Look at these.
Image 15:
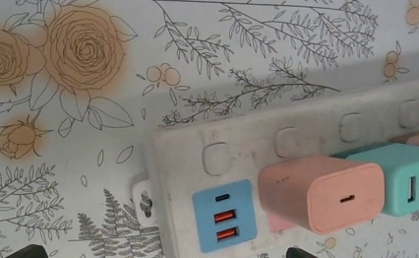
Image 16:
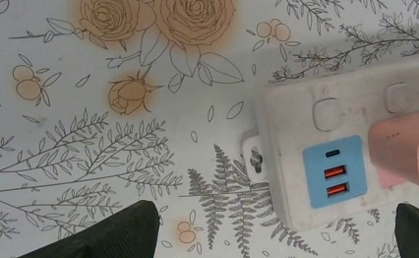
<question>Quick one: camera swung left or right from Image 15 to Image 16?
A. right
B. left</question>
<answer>B</answer>
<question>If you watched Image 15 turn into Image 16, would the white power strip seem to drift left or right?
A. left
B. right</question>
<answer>B</answer>
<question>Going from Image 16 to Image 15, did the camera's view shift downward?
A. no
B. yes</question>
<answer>A</answer>
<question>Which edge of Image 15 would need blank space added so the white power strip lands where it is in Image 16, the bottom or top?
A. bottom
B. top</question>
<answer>A</answer>
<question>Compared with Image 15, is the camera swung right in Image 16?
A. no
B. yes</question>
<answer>A</answer>
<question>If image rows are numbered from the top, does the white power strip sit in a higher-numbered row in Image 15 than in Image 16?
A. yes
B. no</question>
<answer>A</answer>
